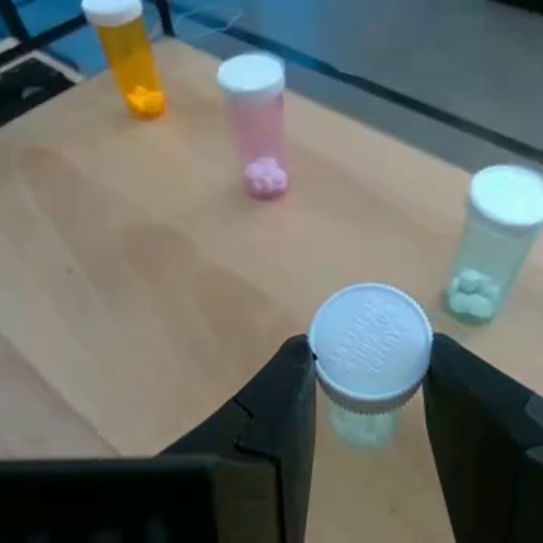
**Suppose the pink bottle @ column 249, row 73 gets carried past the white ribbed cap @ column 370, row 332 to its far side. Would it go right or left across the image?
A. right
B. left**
A

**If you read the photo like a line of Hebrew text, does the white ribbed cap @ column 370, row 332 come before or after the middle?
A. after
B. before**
B

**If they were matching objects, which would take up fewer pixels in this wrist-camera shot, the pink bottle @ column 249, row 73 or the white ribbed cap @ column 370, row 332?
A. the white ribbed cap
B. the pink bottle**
B

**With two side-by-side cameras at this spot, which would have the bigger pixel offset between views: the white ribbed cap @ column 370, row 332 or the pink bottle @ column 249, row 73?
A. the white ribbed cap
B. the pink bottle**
A

